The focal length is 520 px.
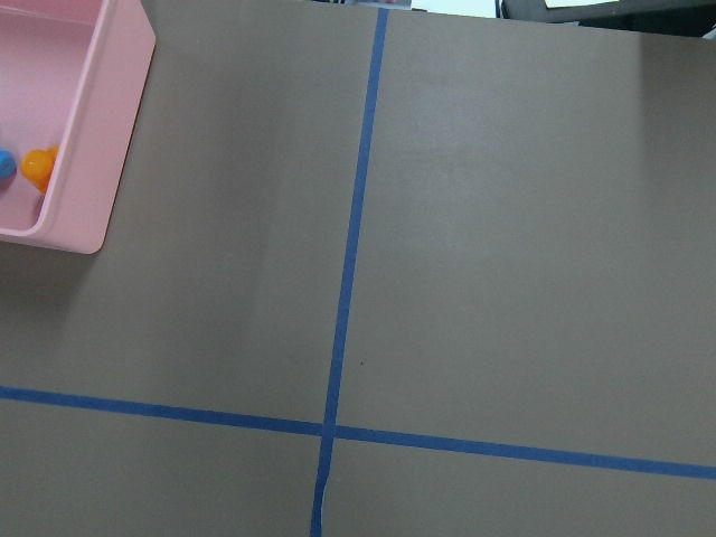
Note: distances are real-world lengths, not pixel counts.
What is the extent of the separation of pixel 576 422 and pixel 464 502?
11.2 centimetres

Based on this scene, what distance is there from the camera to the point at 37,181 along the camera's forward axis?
1.342 feet

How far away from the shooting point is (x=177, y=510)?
408 millimetres

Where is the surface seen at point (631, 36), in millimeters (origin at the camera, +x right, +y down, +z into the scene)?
(264, -224, 501)

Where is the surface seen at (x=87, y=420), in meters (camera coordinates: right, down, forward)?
(-0.222, 0.125, 0.422)

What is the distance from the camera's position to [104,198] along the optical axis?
439mm

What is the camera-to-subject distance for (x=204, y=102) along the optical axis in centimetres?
48.4

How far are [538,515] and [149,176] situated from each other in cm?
43.7

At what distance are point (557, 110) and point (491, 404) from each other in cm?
27.7

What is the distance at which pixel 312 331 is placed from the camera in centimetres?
43.8

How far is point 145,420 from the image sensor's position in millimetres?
422

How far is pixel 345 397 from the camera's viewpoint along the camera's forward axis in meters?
0.427

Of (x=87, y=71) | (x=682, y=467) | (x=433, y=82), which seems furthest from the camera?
(x=433, y=82)

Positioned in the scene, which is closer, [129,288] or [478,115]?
[129,288]

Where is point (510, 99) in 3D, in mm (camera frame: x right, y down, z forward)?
(142, -158, 486)

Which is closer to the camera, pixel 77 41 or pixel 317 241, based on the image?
pixel 317 241

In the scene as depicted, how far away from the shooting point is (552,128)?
479 millimetres

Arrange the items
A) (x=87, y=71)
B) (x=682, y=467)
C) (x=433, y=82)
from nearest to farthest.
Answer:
(x=87, y=71)
(x=682, y=467)
(x=433, y=82)

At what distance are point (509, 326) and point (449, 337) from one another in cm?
5.3

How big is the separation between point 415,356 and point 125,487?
0.836 feet

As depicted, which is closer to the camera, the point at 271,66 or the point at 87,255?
the point at 87,255

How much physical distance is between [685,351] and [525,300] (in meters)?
0.140

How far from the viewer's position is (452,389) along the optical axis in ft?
1.407
